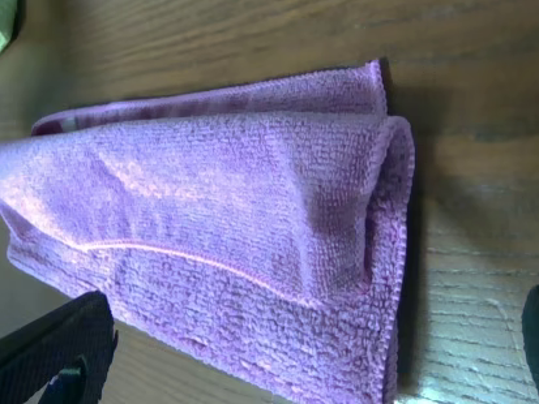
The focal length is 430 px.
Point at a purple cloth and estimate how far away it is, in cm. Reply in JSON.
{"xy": [206, 203], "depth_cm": 17.1}
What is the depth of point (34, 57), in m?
0.35
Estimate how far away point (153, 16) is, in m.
0.24
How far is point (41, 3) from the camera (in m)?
0.35
